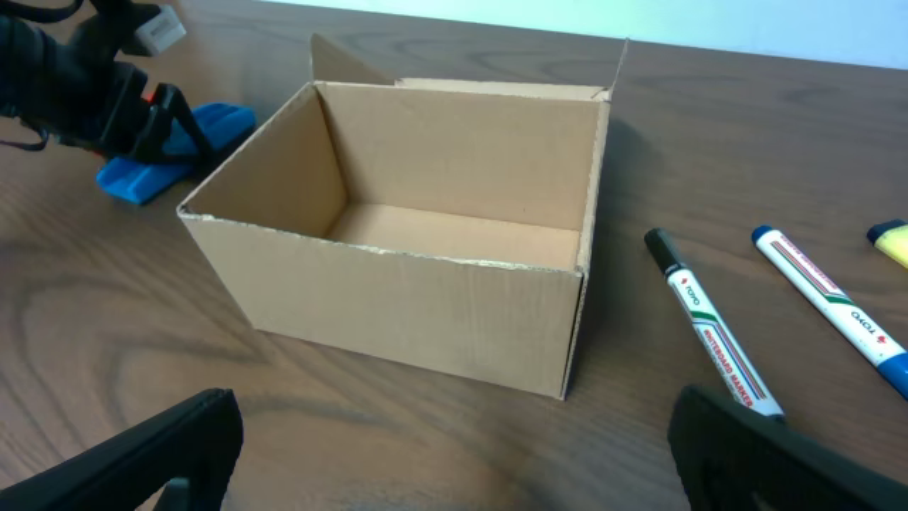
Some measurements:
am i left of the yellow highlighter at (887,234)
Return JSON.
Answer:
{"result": true}
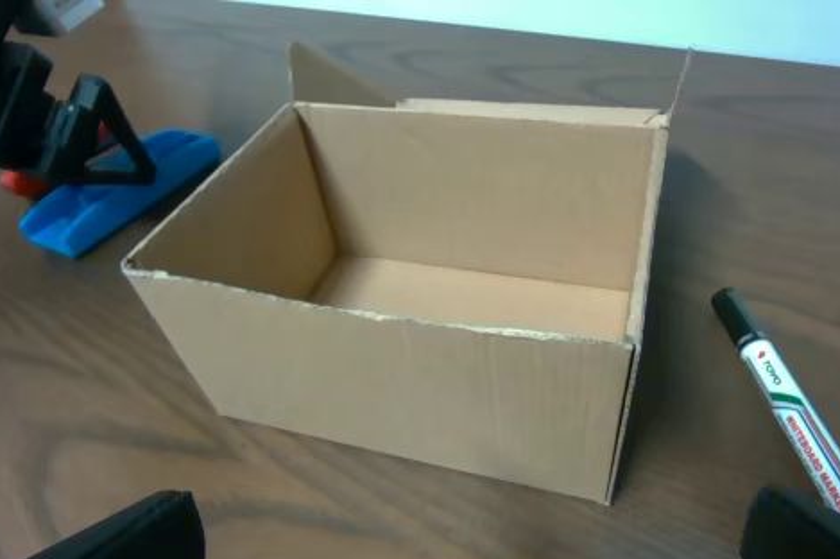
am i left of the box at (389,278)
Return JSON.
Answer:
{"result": false}
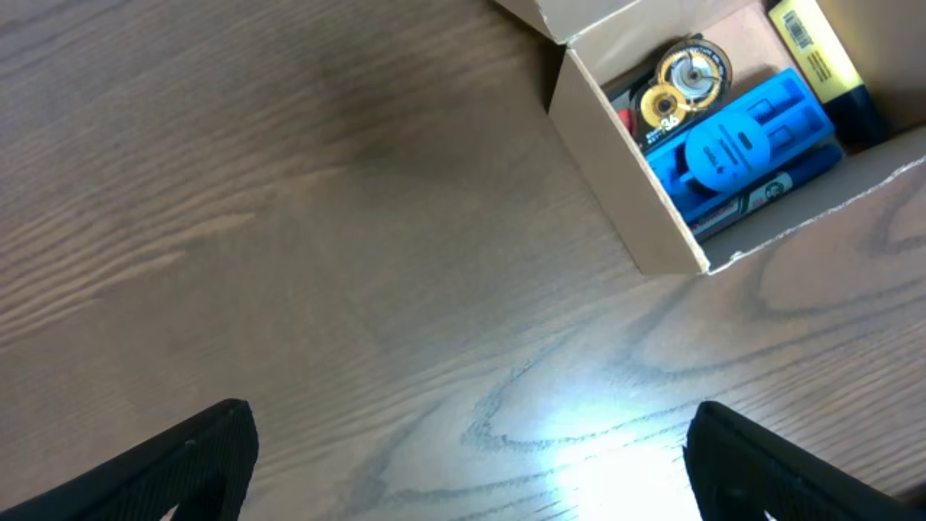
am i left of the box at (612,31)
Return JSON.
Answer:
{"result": true}
